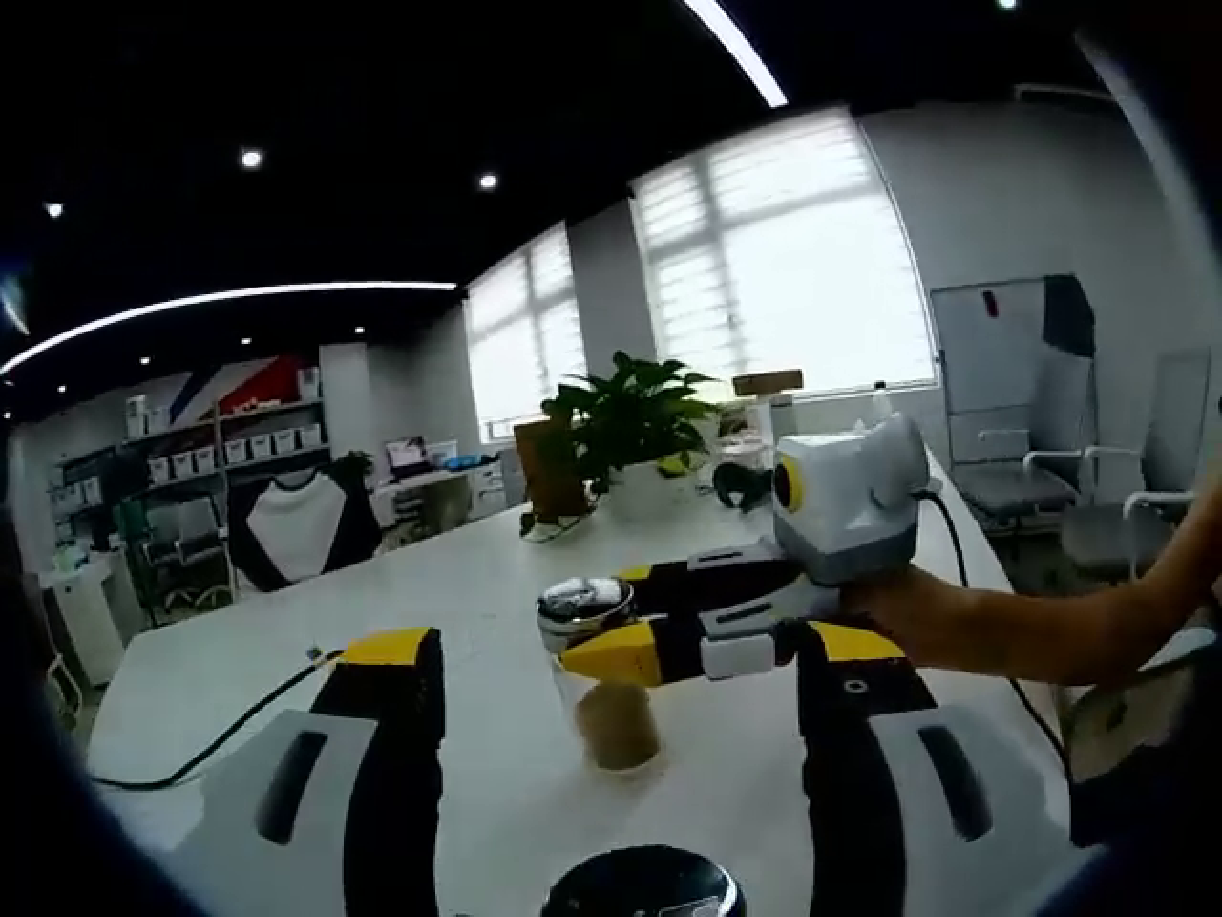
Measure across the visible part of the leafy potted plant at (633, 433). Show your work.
Physical span ≈ 29.1 cm
Opposite edges: (578, 466), (695, 398)
Span in the image = √((695 - 578)² + (466 - 398)²) = 135 px
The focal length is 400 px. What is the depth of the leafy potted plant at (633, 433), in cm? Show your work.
Depth = focal length · physical span / span in the image = 400 · 29.1 / 135 = 86.2 cm
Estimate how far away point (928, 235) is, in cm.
140.8
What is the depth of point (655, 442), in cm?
86.2
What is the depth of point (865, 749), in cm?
4.9
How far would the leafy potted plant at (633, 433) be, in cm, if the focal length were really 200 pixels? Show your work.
Depth = focal length · physical span / span in the image = 200 · 29.1 / 135 = 43.1 cm
